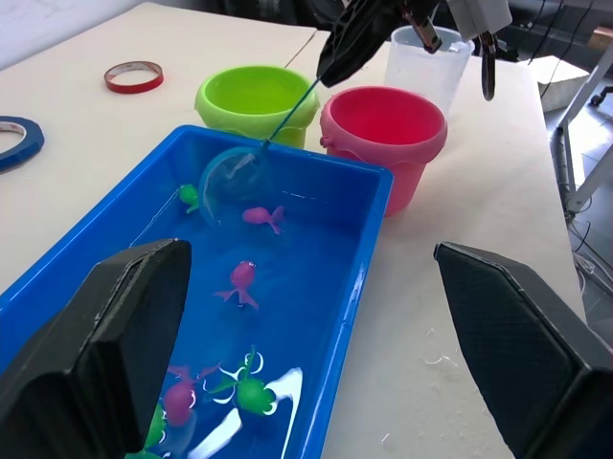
From the viewpoint of this photo, point <389, 316> is 28.6 centimeters away.
From the camera, point <295, 251> is more distant than point <447, 260> by 21.9 centimeters.
distance from point <209, 137> to point <447, 260> is roughly 26.8 centimeters
